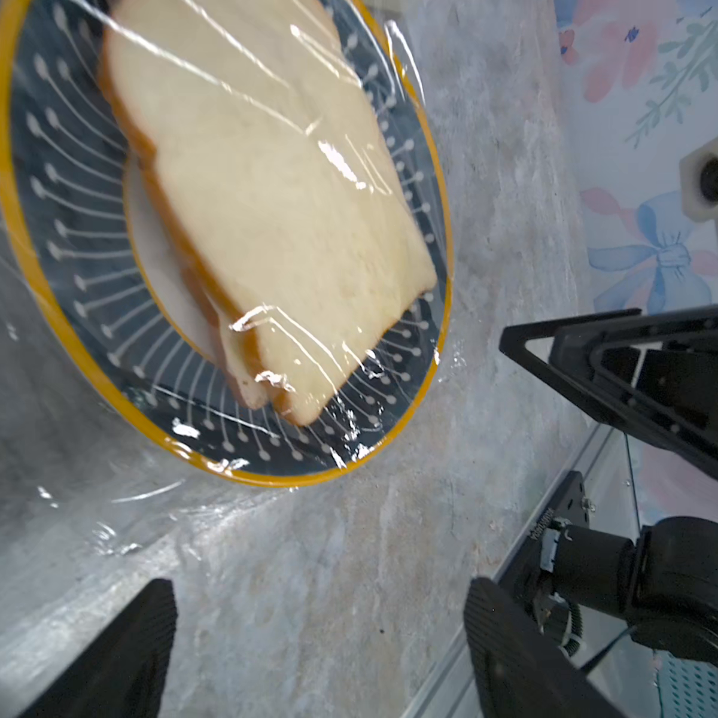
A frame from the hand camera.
Operator: Must the jaws be moved left so they line up with the plate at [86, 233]? (yes/no)
Robot: Yes
Operator: What lateral and vertical jog brings the TCP onto the line toward the plastic wrap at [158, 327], in cm? Reply in plain English.
Robot: In the wrist camera view, aligning the jaws with the plastic wrap takes a move of 5.4 centimetres left and 3.8 centimetres up.
Operator: In image space from the wrist cam, does the gripper go up or down toward the plate? Reply in plain English.
Robot: In my own camera frame, to point at the plate I have to go up.
Operator: From the tips of the fingers, how far forward along the approach axis is the plastic wrap, in cm? Reply in plain English.
Robot: The axial distance from the jaws to the plastic wrap is 6.1 centimetres.
Operator: If the end effector travels 8 centimetres straight along where it's pointed, does it stop short of the plate? (yes/no)
Robot: No
